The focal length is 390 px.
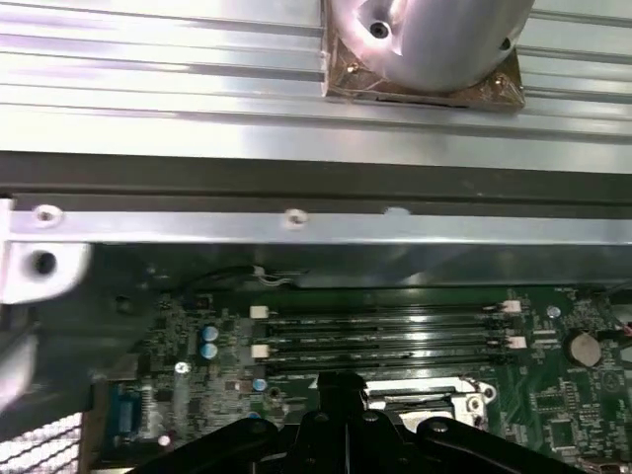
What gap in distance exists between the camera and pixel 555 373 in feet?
0.79

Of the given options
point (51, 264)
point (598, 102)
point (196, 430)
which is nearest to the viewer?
point (51, 264)

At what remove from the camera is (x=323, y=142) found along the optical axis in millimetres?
284

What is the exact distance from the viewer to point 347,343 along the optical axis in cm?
22.6

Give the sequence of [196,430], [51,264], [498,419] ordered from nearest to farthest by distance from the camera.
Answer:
[51,264], [196,430], [498,419]

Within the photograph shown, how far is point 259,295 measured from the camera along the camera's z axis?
0.742ft

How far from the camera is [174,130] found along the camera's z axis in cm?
26.9

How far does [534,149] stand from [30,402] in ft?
1.14

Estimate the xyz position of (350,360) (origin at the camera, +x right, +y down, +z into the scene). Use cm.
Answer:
(2.1, 6.8, 22.4)

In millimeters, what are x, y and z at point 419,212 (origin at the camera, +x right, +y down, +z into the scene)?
(24, -6, 89)

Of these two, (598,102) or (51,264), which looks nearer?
(51,264)

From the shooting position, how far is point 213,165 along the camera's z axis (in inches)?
3.28

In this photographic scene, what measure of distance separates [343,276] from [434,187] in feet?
0.43

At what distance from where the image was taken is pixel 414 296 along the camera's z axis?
0.24 metres

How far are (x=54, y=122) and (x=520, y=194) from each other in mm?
285

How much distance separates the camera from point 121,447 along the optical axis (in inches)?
7.59

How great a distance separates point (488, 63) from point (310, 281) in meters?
0.21

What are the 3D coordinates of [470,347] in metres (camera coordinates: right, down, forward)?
(0.094, 0.064, 0.235)

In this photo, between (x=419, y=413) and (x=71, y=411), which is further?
(x=419, y=413)

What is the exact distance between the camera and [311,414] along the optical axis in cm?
11.9

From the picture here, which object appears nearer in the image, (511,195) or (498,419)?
(511,195)

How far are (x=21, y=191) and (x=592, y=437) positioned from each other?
11.94 inches

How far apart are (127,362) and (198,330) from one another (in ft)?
0.14
